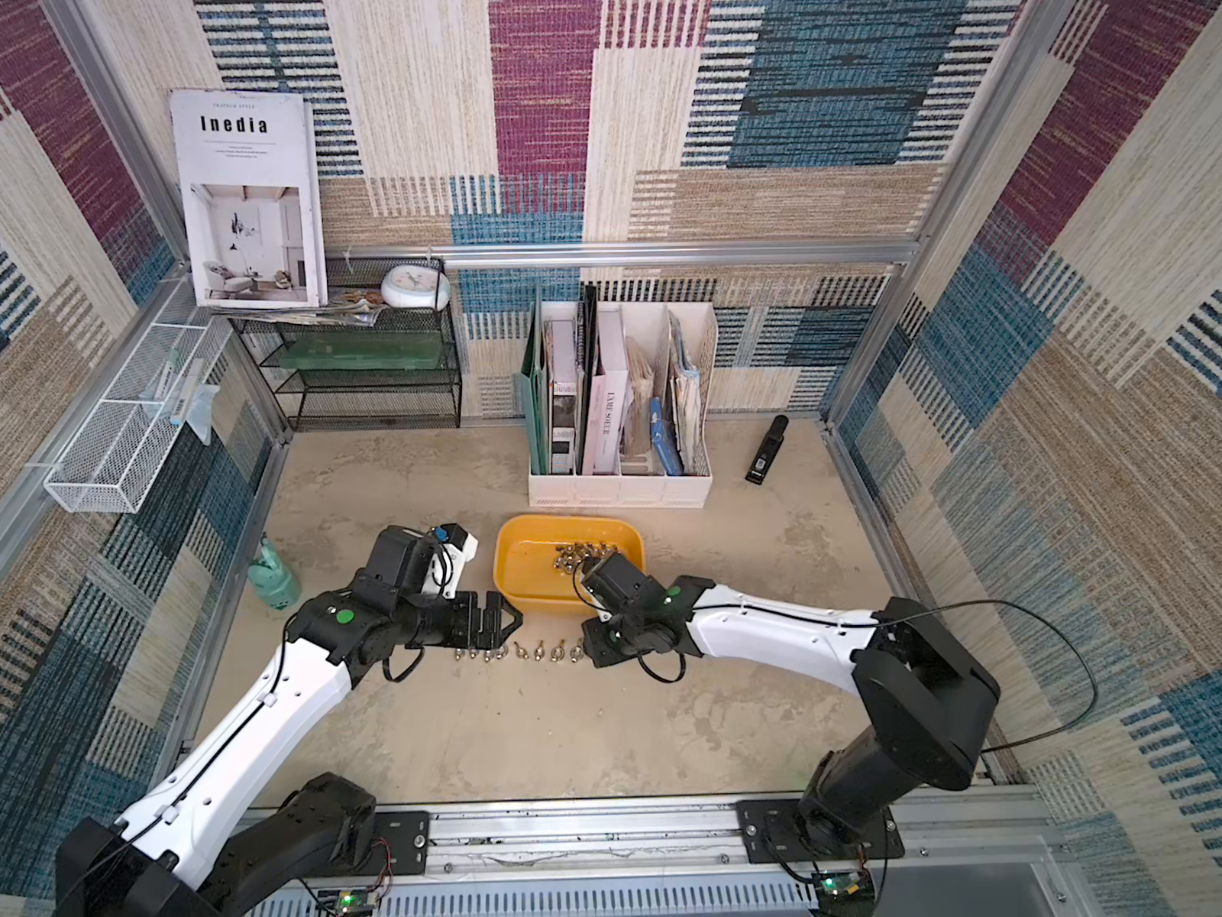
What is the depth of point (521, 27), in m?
0.728
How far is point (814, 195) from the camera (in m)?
0.909
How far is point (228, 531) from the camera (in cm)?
107.7
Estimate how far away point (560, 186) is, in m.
0.888
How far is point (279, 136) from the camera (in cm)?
76.0
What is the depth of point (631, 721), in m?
0.852
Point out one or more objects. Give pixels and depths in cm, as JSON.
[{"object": "green folder", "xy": [534, 372], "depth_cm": 85.6}, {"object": "white pink book", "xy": [605, 422], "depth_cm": 101.5}, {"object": "black wire mesh shelf", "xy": [392, 373], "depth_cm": 116.2}, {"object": "white Inedia magazine", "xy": [251, 183], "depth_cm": 78.3}, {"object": "black stapler", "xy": [768, 453], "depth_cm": 112.1}, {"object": "green spray bottle", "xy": [280, 588], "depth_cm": 92.8}]
